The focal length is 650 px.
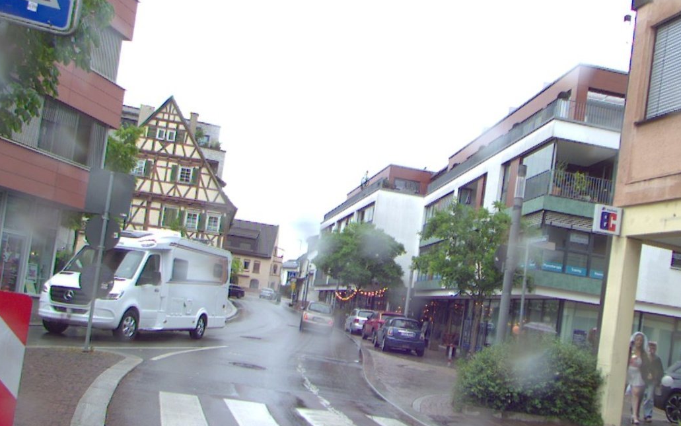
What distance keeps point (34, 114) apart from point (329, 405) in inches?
221

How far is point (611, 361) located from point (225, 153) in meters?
66.4

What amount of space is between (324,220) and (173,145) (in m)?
26.4

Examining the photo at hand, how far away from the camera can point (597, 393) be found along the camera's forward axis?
1036cm

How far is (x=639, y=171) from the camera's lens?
10619mm

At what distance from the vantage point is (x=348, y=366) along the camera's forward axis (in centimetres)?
1697

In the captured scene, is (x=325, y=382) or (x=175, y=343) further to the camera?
(x=175, y=343)

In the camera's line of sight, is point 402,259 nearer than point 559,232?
No

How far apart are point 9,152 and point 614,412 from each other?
1647 cm

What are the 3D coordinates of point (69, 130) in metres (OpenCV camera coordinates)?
(-9.05, -2.59, 22.38)

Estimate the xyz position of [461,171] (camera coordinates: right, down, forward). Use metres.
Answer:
(7.29, -2.35, 39.73)

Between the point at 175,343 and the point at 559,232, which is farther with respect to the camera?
the point at 559,232

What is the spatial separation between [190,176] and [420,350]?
25.4 m

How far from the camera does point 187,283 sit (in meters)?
17.3

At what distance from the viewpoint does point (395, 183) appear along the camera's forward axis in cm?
5244

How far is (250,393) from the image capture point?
9483mm

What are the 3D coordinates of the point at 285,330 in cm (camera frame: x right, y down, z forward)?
(-250, 521, 2950)

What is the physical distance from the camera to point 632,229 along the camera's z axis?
10.5 meters

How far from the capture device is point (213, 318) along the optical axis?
19.4 meters

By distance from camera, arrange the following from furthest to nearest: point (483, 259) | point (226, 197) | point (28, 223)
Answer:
point (226, 197), point (483, 259), point (28, 223)

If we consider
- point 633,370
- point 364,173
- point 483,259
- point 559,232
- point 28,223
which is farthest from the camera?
point 364,173

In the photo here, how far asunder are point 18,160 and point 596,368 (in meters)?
16.0

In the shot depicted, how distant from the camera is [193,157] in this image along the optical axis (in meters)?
45.9
